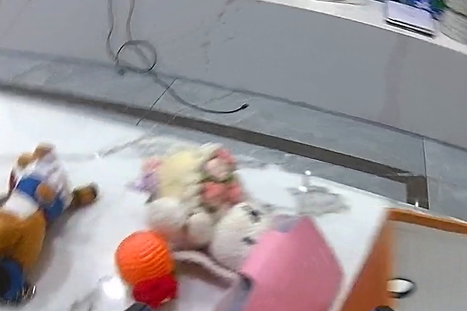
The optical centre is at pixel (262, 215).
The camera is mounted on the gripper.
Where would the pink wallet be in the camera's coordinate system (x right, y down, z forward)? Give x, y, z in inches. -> (0.4, 2.2, 10.7)
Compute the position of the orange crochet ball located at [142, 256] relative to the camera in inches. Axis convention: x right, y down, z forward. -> (-3.2, 1.3, 11.2)
